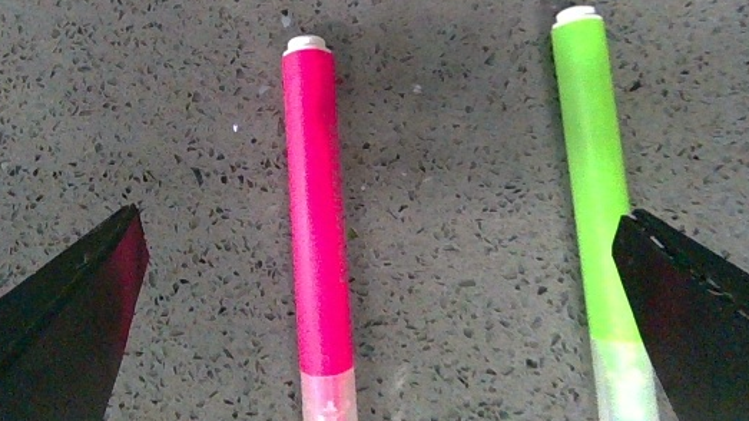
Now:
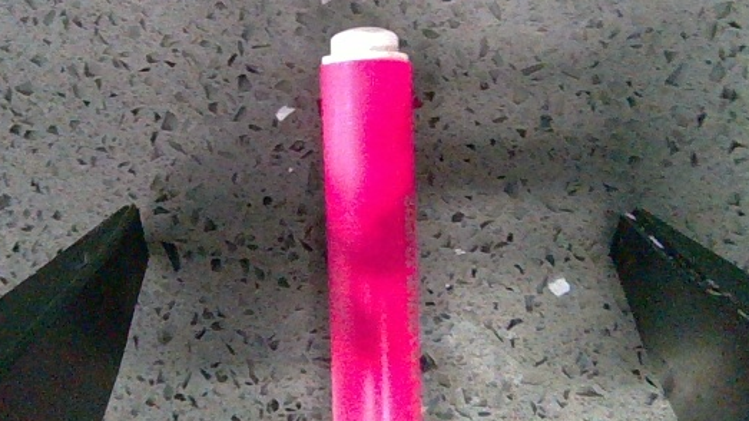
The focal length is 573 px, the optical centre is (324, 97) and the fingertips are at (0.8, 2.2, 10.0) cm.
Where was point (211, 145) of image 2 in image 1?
[221, 109]
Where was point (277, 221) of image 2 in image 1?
[259, 152]
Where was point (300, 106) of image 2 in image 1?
[272, 85]
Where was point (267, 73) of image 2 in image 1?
[252, 67]
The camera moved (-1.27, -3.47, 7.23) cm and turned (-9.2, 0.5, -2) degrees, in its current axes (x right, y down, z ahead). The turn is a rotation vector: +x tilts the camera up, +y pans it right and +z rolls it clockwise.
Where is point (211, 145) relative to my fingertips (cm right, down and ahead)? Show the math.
In image 1: (221, 109)
Lens distortion: small
Corrected for the turn = (221, 109) rotated by (9.2, -0.5, 2) degrees = (216, 13)
Shift in y = 13 - 145 = -132 px
Pixels from centre = 13 - 97 = -84 px
Depth = (focal length × move down - pixels from centre × move ahead) / shift = (573 × (-3.47) - (-84) × 7.23) / (-132) = (-1988.31 - (-607.32)) / (-132) = -1380.99 / (-132) = 10.5 cm
Right of the camera = (x - centre x) × depth / focal length = (211 - 324) × 10.5 / 573 = -2.1 cm
Down from the camera = (y - centre y) × depth / focal length = (145 - 97) × 10.5 / 573 = 0.9 cm
From the fingertips = (right, down, depth) - fingertips = (-2.1, 0.9, 10.5) - (0.8, 2.2, 10.0) = (-2.9, -1.3, 0.5) cm
Between the fingers? maybe
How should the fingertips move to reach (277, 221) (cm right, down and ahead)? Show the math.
In image 1: (259, 152)
Lens distortion: small
Corrected for the turn = (259, 152) rotated by (9.2, -0.5, 2) degrees = (254, 57)
Shift in y = 57 - 221 = -164 px
Pixels from centre = 57 - 97 = -40 px
Depth = (focal length × move down - pixels from centre × move ahead) / shift = (573 × (-3.47) - (-40) × 7.23) / (-164) = (-1988.31 - (-289.2)) / (-164) = -1699.11 / (-164) = 10.4 cm
Right of the camera = (x - centre x) × depth / focal length = (277 - 324) × 10.4 / 573 = -0.9 cm
Down from the camera = (y - centre y) × depth / focal length = (221 - 97) × 10.4 / 573 = 2.3 cm
From the fingertips = (right, down, depth) - fingertips = (-0.9, 2.3, 10.4) - (0.8, 2.2, 10.0) = (-1.7, 0.1, 0.4) cm
Between the fingers? yes
